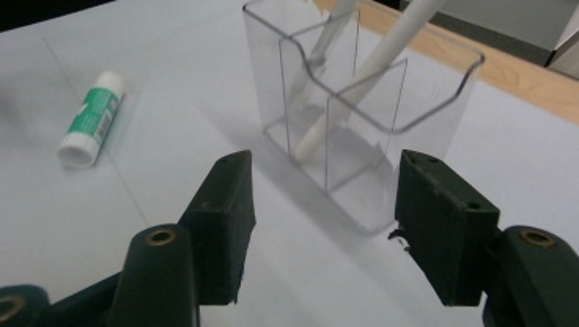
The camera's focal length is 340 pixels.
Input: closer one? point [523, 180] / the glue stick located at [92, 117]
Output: Point [523, 180]
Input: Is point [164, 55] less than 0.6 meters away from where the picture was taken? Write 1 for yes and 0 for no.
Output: 1
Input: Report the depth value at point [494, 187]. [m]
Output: About 0.23 meters
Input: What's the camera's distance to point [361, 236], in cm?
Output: About 21 centimeters
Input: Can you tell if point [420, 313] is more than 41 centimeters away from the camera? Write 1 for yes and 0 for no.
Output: 0
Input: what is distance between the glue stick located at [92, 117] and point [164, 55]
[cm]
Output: About 13 centimeters
